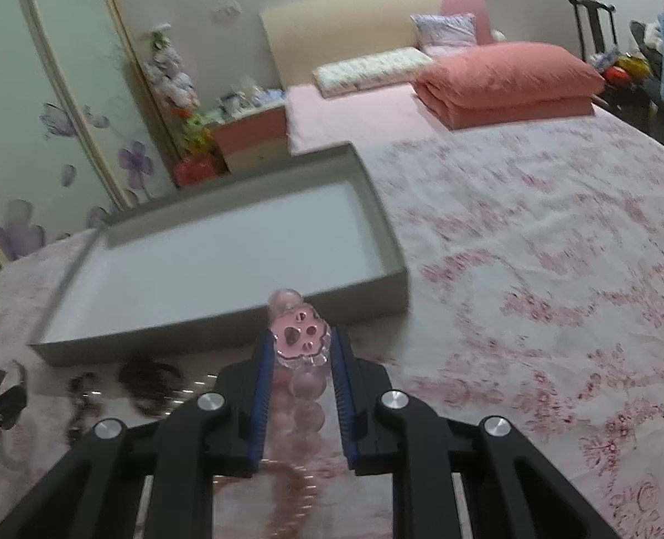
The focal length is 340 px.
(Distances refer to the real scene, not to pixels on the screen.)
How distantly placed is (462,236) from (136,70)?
2.333 meters

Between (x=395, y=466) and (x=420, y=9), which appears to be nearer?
(x=395, y=466)

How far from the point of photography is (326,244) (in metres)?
0.275

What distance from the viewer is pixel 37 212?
0.905m

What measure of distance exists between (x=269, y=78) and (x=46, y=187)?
1523mm

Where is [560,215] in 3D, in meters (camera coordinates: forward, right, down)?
(0.237, 0.194, -0.042)

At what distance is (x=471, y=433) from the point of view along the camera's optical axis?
0.234ft

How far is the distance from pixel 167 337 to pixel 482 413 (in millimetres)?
194

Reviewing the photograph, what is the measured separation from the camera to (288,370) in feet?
0.398

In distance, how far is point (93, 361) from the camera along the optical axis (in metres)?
0.222

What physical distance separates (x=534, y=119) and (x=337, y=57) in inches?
52.74

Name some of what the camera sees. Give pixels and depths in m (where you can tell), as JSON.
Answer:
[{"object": "pink bead bracelet", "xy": [297, 335]}, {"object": "tray", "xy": [226, 322], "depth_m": 0.197}]

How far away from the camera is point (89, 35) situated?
3.835ft

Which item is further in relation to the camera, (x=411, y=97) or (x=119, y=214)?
(x=411, y=97)

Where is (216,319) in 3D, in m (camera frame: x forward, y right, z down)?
(0.194, -0.069, 0.031)

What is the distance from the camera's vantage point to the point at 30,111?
848 mm

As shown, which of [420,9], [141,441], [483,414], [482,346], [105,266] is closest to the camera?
[141,441]

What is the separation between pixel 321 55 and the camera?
1806mm
